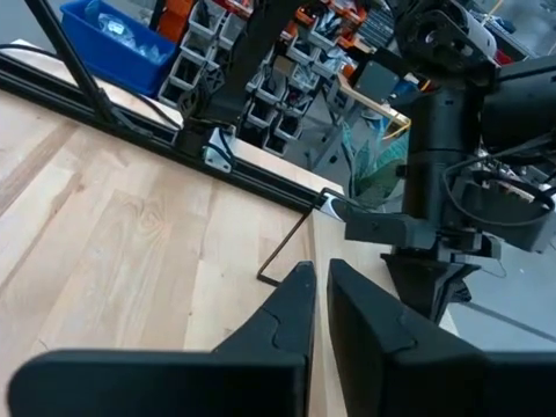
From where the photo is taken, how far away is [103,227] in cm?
48.9

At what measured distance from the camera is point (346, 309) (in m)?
0.081

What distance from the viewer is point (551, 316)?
124.39 inches

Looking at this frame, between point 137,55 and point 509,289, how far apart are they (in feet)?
10.978

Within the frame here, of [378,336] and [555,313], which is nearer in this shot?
[378,336]

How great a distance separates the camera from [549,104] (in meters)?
0.251

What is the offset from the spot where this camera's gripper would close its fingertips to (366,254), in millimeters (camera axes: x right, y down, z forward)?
(99, 38, 356)

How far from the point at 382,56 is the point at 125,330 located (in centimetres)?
218.2

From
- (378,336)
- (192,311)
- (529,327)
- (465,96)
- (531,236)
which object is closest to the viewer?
(378,336)

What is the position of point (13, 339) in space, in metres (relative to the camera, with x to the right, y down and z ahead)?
(-0.245, 0.122, 0.343)

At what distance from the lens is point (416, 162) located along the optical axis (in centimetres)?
31.4

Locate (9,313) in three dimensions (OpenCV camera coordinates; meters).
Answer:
(-0.259, 0.101, 0.358)

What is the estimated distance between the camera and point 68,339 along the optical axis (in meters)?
0.366

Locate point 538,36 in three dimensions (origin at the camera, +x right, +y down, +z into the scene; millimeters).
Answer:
(3170, -2096, 4500)

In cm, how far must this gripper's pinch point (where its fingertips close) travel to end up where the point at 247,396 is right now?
7.5

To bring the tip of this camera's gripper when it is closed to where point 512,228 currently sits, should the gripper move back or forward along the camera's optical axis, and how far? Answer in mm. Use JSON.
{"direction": "forward", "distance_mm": 162}

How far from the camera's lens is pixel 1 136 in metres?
0.519

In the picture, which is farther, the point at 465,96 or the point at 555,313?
the point at 555,313

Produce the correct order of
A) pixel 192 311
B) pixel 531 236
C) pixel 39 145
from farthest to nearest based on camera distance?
pixel 39 145 → pixel 192 311 → pixel 531 236

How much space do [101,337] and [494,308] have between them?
9.968 feet

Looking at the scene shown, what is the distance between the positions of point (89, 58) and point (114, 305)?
6.922 ft

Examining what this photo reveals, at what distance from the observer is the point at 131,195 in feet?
1.836

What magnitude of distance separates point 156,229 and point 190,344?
7.08 inches

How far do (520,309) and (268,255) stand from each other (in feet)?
10.355

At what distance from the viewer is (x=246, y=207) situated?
679 mm

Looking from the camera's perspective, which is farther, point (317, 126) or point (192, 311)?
point (317, 126)

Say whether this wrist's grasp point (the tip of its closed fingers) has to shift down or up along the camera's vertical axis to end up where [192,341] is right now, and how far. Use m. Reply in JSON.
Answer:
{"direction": "down", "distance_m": 0.135}
